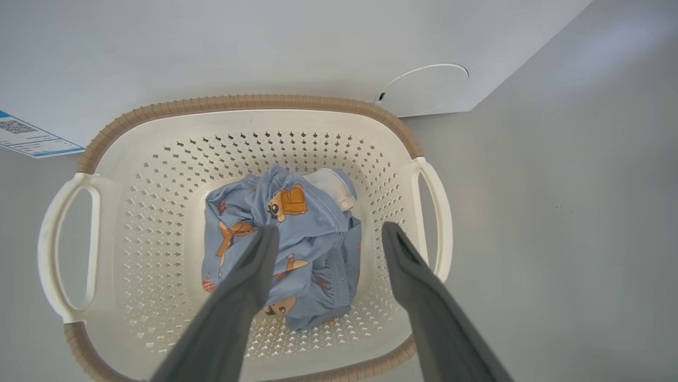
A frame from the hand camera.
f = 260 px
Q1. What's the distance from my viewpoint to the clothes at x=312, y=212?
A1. That's 0.248 meters.

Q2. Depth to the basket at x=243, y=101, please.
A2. Roughly 0.242 meters.

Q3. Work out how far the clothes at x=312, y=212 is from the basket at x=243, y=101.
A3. I get 0.122 meters.

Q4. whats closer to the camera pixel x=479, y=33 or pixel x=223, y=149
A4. Pixel x=479, y=33 is closer.

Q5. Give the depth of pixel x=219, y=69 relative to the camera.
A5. It's 0.207 meters away.

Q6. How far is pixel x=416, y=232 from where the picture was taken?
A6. Approximately 0.236 meters.

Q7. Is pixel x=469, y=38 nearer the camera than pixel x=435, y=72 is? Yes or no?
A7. yes

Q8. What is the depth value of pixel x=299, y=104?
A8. 0.244 meters.

